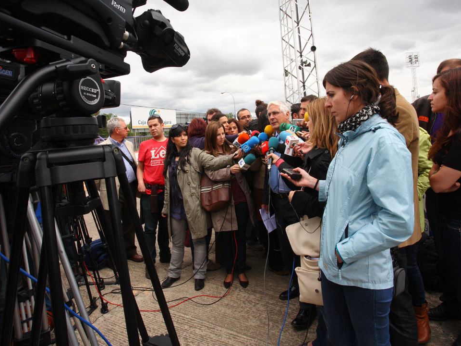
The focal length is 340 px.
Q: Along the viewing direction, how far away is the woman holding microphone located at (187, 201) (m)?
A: Approximately 2.89 m.
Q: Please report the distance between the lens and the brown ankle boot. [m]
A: That's 2.03 m.
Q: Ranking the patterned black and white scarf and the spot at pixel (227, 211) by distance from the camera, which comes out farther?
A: The spot at pixel (227, 211) is deeper.
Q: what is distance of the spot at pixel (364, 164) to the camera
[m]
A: The spot at pixel (364, 164) sits about 1.40 m away.
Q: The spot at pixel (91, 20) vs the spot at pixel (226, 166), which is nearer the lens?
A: Closer: the spot at pixel (91, 20)
